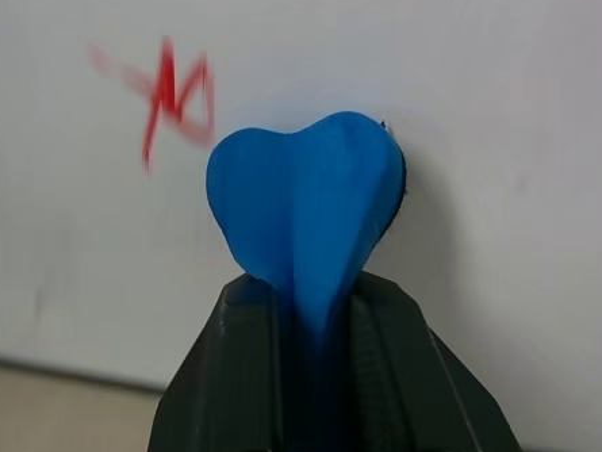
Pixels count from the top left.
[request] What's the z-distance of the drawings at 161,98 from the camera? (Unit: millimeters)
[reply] 106 millimeters
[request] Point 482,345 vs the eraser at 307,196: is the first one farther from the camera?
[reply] Yes
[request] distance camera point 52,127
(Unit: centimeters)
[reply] 11 centimeters
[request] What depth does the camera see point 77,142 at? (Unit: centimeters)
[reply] 11 centimeters
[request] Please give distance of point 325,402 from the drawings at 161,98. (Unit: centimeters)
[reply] 7 centimeters
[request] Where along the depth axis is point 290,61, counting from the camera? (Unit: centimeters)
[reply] 10 centimeters
